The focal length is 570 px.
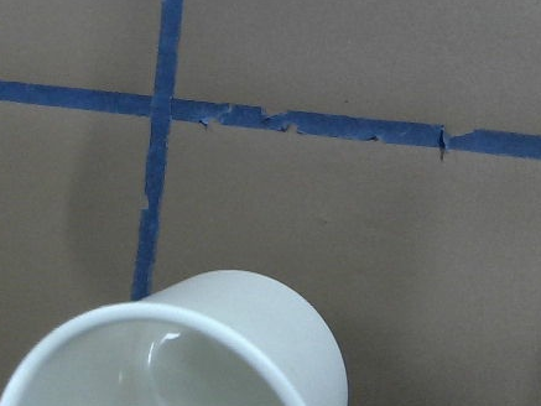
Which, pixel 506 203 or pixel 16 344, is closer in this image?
pixel 506 203

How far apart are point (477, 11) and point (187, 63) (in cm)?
12.8

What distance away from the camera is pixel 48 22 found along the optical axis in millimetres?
269

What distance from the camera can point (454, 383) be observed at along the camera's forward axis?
24.8 cm

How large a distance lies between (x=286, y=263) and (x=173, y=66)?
0.339ft

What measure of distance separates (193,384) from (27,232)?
0.389 feet

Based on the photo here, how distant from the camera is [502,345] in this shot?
0.244 metres

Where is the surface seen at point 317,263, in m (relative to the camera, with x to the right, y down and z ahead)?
(0.021, 0.026, 0.254)

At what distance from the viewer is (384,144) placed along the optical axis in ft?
0.806

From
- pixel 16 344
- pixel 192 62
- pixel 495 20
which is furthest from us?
pixel 16 344

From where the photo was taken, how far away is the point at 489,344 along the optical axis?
0.244 metres

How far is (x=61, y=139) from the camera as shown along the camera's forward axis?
271mm

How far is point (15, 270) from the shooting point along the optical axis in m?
0.280

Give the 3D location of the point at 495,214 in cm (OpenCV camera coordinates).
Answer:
(9.4, 0.5, 24.0)

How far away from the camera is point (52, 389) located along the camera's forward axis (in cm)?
17.9

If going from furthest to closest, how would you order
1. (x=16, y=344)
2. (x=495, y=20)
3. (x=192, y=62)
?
(x=16, y=344) > (x=192, y=62) > (x=495, y=20)

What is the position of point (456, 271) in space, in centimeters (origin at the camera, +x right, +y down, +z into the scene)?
(7.9, 2.9, 24.5)

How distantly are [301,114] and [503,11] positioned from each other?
0.308ft

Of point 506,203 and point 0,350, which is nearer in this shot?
point 506,203

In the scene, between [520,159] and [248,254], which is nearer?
[520,159]

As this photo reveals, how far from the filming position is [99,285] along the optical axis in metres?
0.273

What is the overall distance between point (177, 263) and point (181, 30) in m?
0.107
